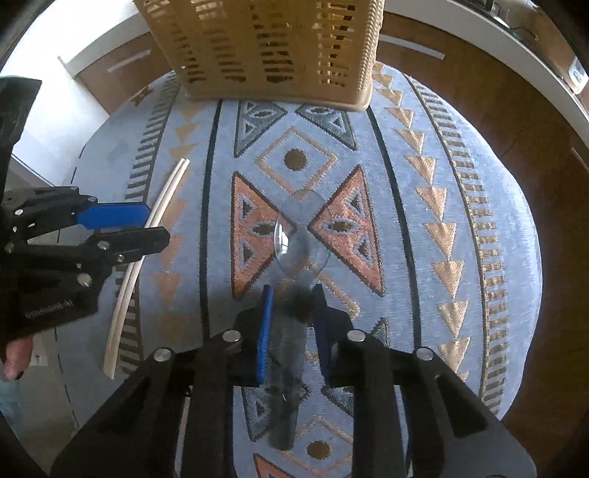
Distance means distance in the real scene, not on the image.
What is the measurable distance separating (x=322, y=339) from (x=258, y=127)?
6.21 inches

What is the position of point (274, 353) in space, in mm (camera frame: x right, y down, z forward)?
(-11, 67, 122)

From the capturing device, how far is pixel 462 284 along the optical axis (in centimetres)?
12.1

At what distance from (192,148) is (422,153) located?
186 mm

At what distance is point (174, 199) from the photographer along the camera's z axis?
0.506ft

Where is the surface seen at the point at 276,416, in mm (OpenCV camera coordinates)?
(-11, 112, 110)

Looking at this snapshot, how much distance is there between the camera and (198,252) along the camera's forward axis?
14.2 centimetres

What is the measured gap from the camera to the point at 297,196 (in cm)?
14.6

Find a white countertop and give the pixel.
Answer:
[459, 26]

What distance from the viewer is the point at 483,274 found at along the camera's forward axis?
0.394 feet

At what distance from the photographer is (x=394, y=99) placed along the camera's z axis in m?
0.164

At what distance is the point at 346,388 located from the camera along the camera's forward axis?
0.112 metres

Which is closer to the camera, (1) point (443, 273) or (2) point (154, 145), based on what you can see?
(1) point (443, 273)

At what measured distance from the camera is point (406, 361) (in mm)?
64

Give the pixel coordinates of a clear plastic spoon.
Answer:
[298, 239]

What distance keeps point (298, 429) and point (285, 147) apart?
19.6cm

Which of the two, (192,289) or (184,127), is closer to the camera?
(192,289)

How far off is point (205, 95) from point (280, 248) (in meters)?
0.173
